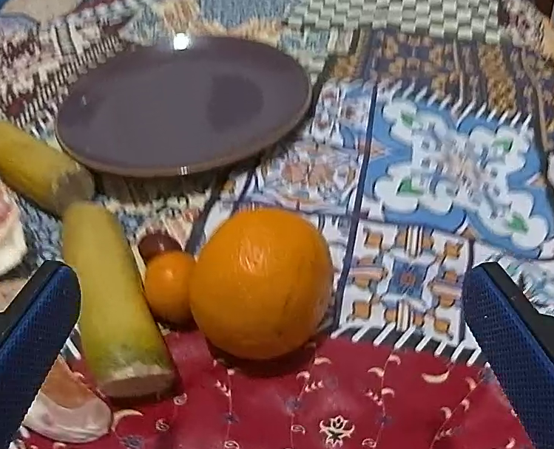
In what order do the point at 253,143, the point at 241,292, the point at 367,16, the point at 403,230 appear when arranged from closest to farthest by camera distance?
1. the point at 241,292
2. the point at 403,230
3. the point at 253,143
4. the point at 367,16

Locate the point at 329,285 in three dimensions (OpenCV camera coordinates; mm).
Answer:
(22, 26, 191)

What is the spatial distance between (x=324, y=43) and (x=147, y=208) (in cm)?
24.8

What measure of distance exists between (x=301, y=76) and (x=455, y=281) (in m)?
0.193

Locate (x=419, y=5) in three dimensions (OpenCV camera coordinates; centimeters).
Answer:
(15.6, -22.9, 43.3)

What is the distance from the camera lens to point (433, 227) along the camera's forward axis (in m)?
0.242

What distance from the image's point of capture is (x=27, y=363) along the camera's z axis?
0.084 m

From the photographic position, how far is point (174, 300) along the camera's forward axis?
0.203 meters

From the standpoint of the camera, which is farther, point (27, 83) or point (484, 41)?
point (484, 41)

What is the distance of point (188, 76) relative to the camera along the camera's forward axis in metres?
0.361

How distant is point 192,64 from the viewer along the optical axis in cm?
36.9

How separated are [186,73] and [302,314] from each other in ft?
0.850

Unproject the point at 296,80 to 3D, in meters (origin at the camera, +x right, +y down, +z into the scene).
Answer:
(0.015, -0.107, 0.331)

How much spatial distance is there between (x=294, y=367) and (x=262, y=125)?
16.5 centimetres

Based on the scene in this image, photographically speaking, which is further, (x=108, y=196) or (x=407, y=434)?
(x=108, y=196)

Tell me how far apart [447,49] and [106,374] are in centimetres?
38.8

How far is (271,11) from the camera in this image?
18.24 inches

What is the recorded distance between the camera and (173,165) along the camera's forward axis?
26.6cm

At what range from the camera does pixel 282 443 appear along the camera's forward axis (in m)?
0.170

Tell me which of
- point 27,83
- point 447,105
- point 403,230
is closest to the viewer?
point 403,230

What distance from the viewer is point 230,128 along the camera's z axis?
12.09 inches

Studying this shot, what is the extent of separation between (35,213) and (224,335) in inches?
6.75
